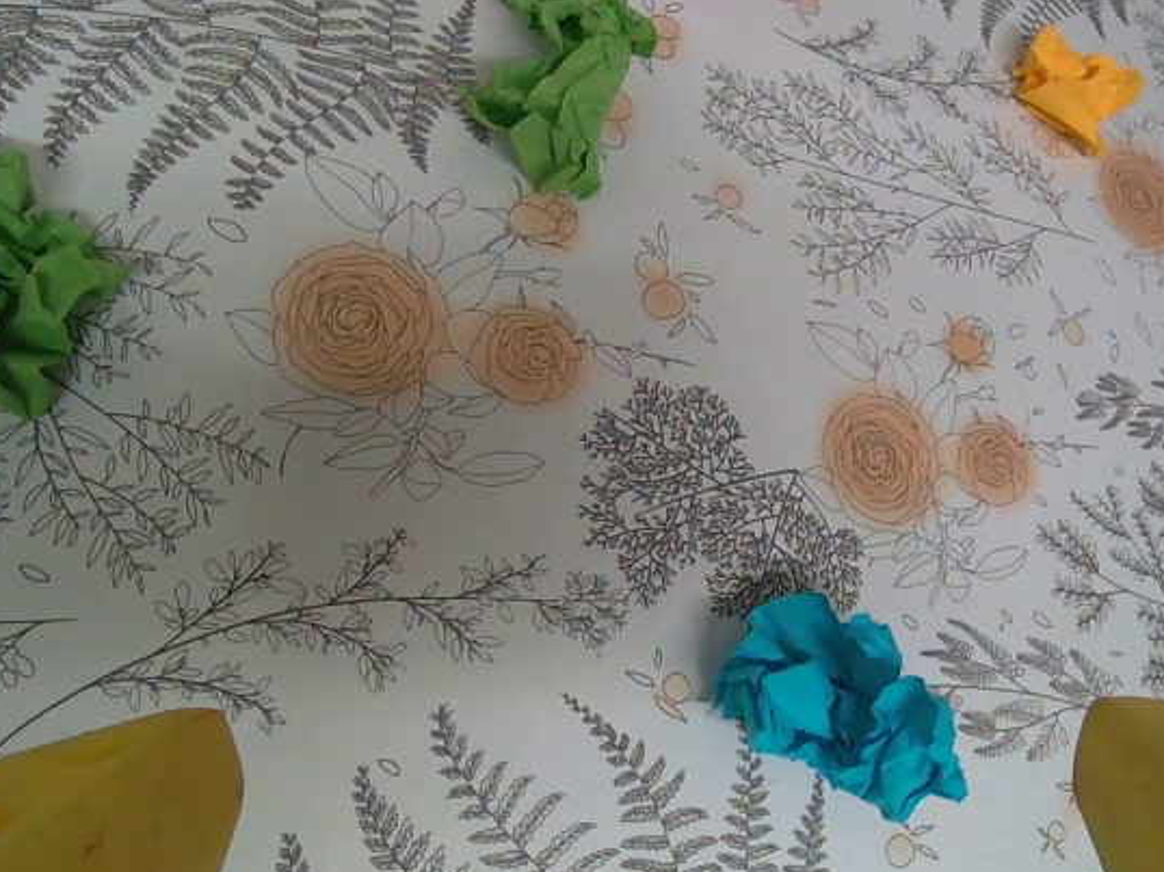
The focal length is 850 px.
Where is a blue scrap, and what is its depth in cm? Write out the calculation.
Location: (838, 706)
Edge pixels: (740, 645), (959, 759)
Size in pixels = √((959 - 740)² + (759 - 645)²) = 247 px
Physical size ≈ 5.6 cm
Depth = focal length · physical size / size in pixels = 850 · 5.6 / 247 = 19.3 cm
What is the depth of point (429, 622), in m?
0.188
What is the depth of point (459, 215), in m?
0.217
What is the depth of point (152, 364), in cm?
18.2
